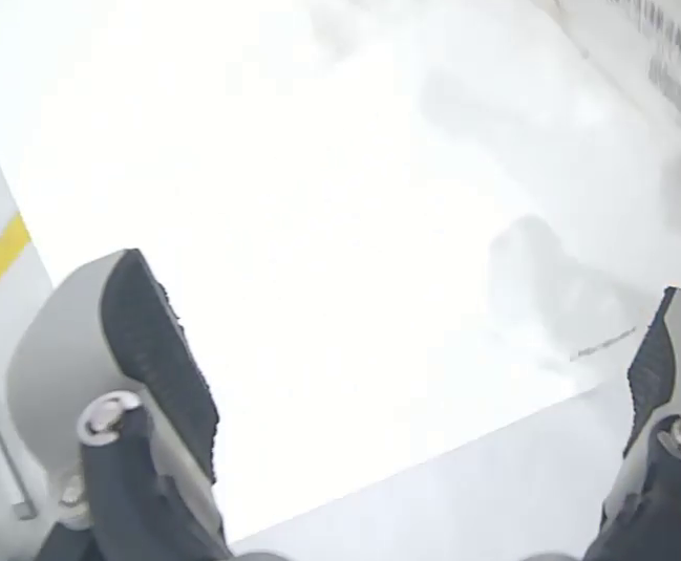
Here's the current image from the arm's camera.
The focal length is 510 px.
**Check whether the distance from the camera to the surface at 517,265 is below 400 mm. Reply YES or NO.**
YES

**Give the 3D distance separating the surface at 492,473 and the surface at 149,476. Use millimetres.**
593

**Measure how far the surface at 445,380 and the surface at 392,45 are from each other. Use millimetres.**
190

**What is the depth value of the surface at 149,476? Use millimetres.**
78

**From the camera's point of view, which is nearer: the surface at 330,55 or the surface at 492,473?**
surface at 330,55

